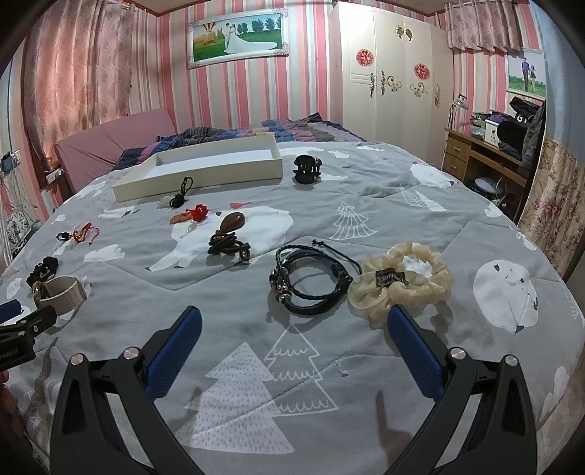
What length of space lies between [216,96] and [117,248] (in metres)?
3.032

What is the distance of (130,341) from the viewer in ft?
0.411

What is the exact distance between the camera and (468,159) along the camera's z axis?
5.148 ft

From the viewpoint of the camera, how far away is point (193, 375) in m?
0.113

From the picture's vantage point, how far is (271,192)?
12.67 inches

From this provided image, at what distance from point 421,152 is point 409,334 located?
3093 mm

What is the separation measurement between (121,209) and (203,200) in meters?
0.169

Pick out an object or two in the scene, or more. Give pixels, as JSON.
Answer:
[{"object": "desk", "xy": [479, 157]}, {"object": "cream scrunchie", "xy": [402, 280]}, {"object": "black braided bracelet", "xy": [311, 281]}, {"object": "brown stone pendant", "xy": [229, 234]}]

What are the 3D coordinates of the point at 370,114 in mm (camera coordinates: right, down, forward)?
(882, -1433, 2176)

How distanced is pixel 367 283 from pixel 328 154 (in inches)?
14.92

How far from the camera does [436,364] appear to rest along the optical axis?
0.198 ft

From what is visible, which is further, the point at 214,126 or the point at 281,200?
the point at 214,126

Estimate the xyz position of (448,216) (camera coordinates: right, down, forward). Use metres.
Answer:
(0.220, -0.034, 0.262)

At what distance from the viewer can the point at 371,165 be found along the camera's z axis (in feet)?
1.365

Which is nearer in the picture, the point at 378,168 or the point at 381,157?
the point at 378,168

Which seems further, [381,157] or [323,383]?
[381,157]

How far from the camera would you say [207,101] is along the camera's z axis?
8.025 ft

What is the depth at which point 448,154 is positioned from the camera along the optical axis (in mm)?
1872
